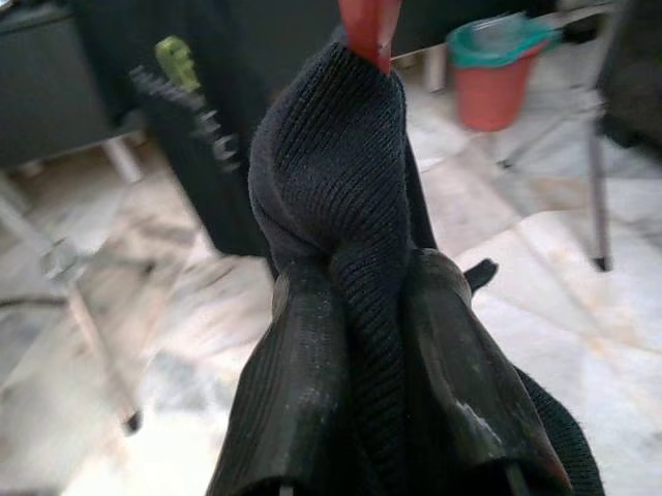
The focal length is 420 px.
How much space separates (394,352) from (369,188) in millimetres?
28

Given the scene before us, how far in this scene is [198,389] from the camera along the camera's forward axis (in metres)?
0.86

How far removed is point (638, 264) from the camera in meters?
0.92

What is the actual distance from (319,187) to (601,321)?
3.146ft

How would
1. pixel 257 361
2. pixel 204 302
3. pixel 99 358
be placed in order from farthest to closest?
1. pixel 204 302
2. pixel 99 358
3. pixel 257 361

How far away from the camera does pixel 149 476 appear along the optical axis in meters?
0.76

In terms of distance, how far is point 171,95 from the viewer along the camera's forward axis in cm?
57.0

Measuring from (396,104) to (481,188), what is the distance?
3.723 feet

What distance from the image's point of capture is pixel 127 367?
0.91 meters

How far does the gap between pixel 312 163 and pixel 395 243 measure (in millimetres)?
20

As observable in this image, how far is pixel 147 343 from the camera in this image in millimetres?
944

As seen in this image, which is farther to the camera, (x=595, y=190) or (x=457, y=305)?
(x=595, y=190)

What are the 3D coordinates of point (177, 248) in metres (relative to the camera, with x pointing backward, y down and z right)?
(-1.133, 0.011, -0.439)

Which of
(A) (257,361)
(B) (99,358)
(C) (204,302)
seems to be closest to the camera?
(A) (257,361)

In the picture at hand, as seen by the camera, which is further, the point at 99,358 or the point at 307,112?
the point at 99,358

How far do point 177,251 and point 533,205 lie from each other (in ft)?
3.08

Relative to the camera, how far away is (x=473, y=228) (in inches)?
41.10

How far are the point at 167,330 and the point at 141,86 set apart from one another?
570 mm

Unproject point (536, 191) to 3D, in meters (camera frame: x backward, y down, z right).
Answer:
(-1.102, -0.138, 0.518)

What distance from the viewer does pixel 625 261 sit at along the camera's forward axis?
0.93 m

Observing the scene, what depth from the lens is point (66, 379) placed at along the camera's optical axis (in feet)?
2.99

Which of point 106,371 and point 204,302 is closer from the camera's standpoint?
point 106,371

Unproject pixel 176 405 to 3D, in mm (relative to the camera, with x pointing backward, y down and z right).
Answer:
(-842, 328, -330)
